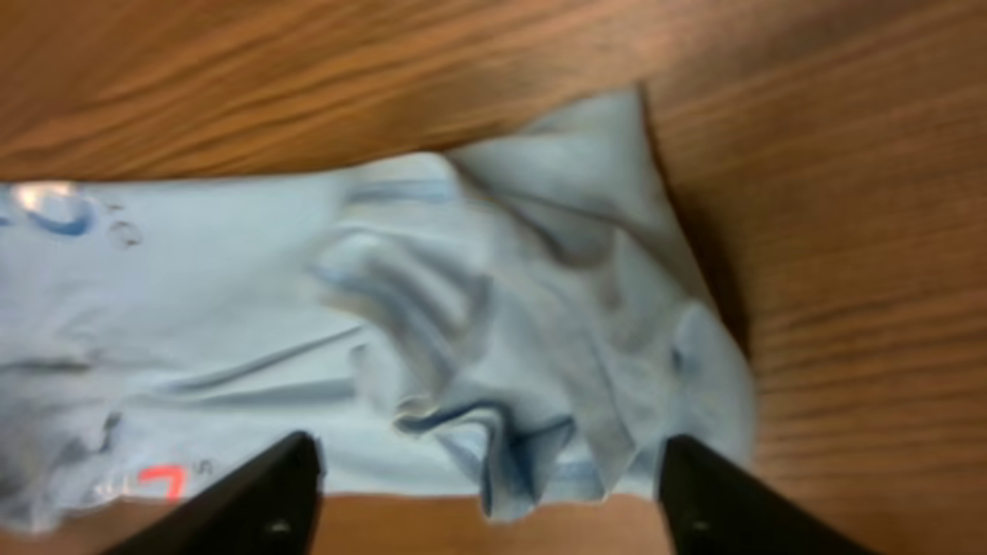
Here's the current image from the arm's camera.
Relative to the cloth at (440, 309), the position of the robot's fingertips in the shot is lower.
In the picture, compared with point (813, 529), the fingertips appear higher.
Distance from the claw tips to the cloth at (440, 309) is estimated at 0.099 metres.
